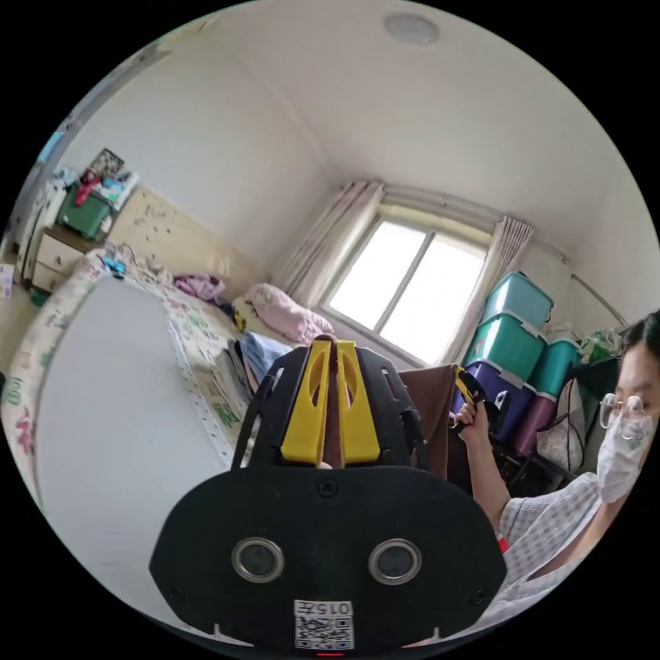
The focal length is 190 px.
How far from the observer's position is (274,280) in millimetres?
2714

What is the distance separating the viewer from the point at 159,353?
63.1 centimetres

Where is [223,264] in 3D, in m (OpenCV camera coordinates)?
(-1.403, -0.939, 2.179)

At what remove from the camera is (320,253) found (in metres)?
2.44

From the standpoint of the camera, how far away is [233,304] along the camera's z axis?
1.98m

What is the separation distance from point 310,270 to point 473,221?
2.26 metres

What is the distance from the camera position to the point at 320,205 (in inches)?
110.58

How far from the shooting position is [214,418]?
56.4 centimetres

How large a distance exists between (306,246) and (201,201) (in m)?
1.53

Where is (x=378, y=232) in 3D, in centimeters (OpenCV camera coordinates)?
(71.5, -159.0, 263.9)

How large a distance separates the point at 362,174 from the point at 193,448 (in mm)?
3563

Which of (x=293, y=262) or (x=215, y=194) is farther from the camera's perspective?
(x=293, y=262)

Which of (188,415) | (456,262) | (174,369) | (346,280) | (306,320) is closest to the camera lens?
(188,415)

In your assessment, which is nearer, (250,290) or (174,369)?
(174,369)

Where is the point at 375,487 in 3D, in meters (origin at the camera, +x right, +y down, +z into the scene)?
(0.013, 0.044, 0.046)

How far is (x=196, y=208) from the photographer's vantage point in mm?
1592

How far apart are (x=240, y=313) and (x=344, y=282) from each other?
1.50m

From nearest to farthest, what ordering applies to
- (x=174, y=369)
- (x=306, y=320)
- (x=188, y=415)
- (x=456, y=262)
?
(x=188, y=415), (x=174, y=369), (x=306, y=320), (x=456, y=262)

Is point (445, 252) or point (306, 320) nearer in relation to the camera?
point (306, 320)

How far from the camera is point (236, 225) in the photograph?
209.5 cm

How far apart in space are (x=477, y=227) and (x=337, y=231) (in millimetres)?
1861

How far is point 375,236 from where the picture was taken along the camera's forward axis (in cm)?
264.7

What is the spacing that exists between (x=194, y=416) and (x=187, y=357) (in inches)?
15.78
